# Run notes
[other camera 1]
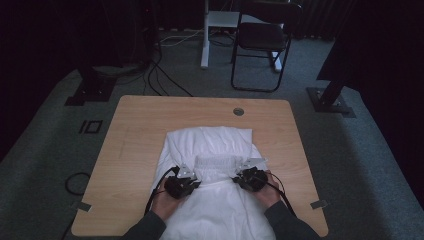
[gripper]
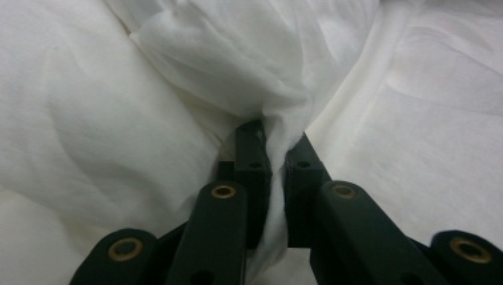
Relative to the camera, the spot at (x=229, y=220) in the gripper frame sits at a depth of 6cm.
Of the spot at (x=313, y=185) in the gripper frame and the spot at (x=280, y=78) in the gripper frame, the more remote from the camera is the spot at (x=280, y=78) in the gripper frame.
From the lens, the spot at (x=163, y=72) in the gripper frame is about 10cm away.
